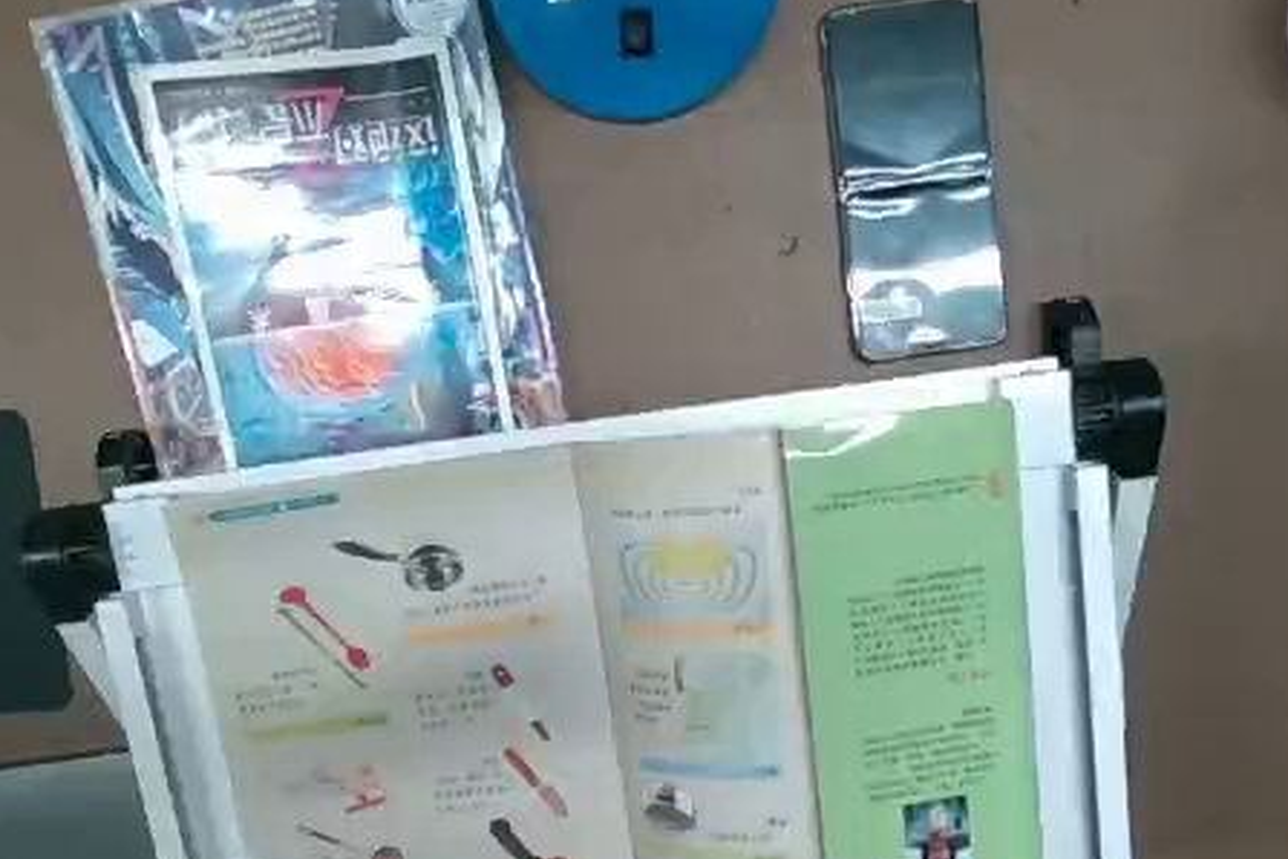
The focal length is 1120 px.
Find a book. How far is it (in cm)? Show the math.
Pixel: (571, 704)
Edges: (228, 778), (1028, 702)
Size in pixels = √((1028 - 228)² + (778 - 702)²) = 804 px
Actual size ≈ 33.0 cm
Distance from the camera = focal length · actual size / size in pixels = 1120 · 33.0 / 804 = 46.0 cm
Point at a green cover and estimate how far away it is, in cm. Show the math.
Pixel: (900, 497)
Edges: (814, 718), (1029, 702)
Size in pixels = √((1029 - 814)² + (718 - 702)²) = 216 px
Actual size ≈ 8.5 cm
Distance from the camera = focal length · actual size / size in pixels = 1120 · 8.5 / 216 = 44.1 cm
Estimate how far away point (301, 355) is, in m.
0.54
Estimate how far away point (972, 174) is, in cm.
53.6
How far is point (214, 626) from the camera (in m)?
0.46
